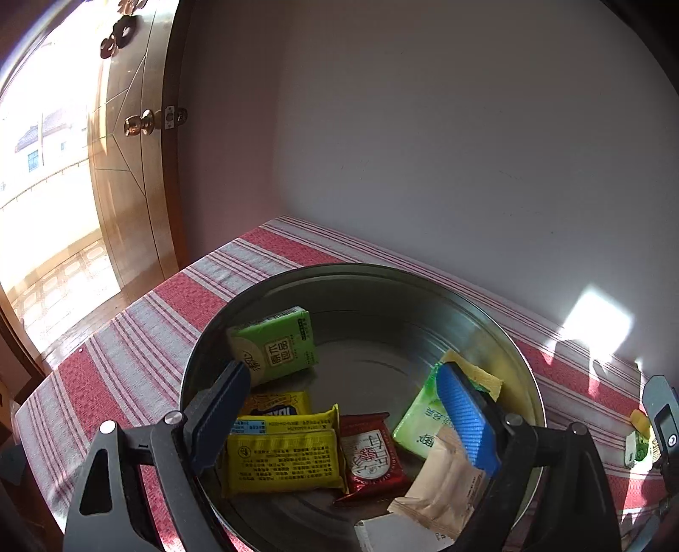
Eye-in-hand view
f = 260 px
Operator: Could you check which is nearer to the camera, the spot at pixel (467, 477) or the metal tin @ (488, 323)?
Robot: the spot at pixel (467, 477)
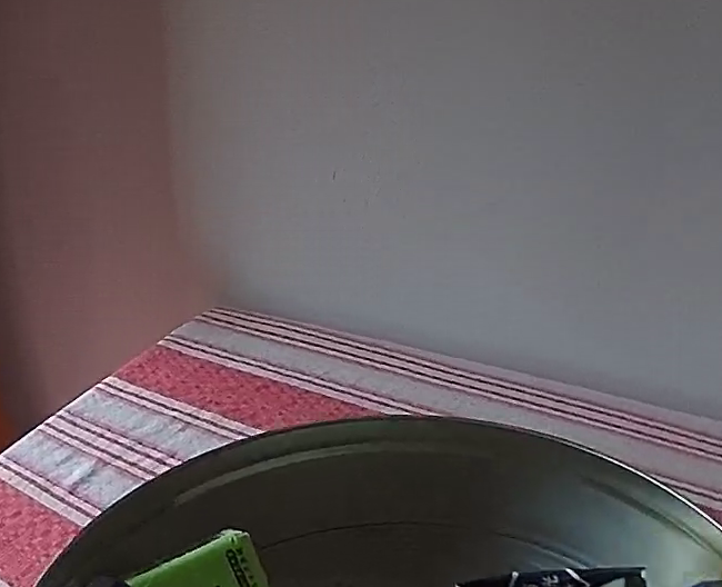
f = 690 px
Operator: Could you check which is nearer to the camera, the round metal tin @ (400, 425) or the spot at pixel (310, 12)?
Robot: the round metal tin @ (400, 425)
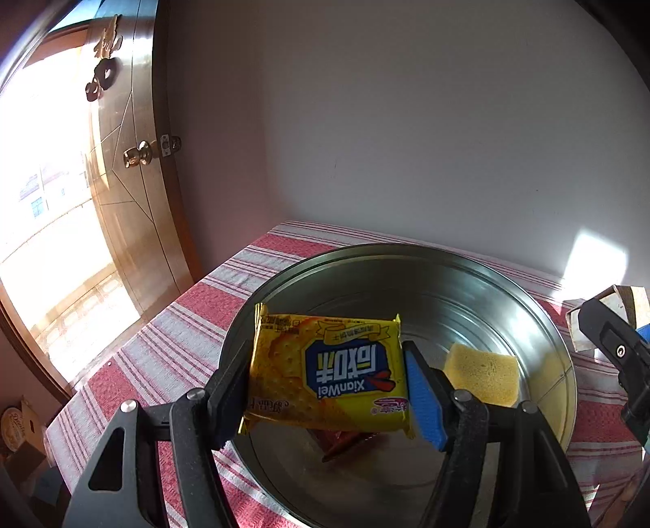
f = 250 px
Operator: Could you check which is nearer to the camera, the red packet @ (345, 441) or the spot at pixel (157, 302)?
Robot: the red packet @ (345, 441)
